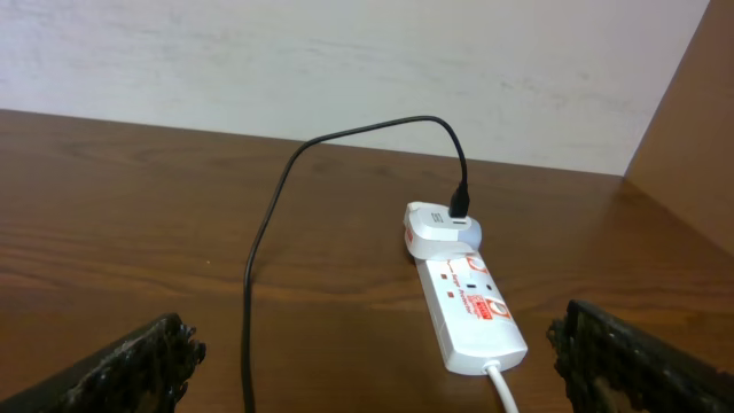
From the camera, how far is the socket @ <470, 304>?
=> Estimated at 30.4 centimetres.
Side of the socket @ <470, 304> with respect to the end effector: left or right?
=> I'm going with right.
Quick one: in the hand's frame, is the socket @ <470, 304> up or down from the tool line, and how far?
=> It's 12.9 centimetres down.
